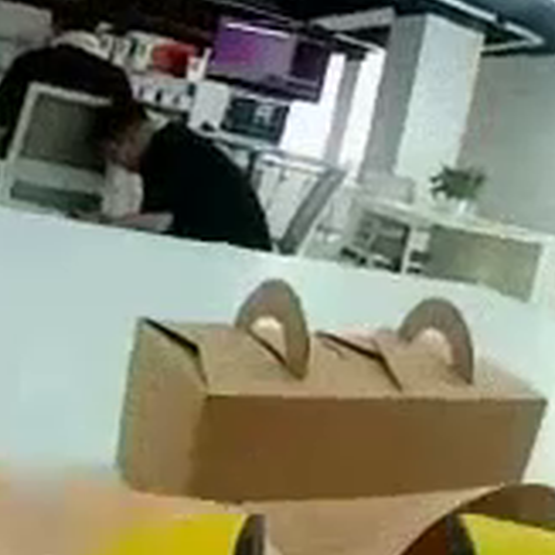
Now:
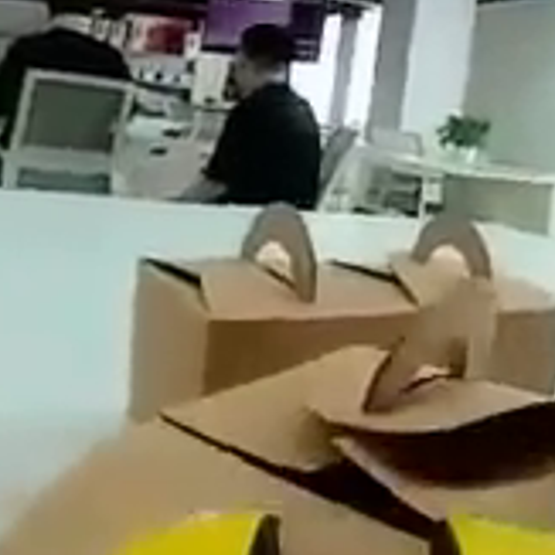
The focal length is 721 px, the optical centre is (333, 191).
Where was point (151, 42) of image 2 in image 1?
[154, 62]
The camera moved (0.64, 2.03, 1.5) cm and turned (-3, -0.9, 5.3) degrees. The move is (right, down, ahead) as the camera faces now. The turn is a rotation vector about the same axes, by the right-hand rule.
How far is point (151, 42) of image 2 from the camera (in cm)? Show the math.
In image 1: (154, 62)
Lens distortion: too large to triangulate
Estimated depth: about 547.7 cm
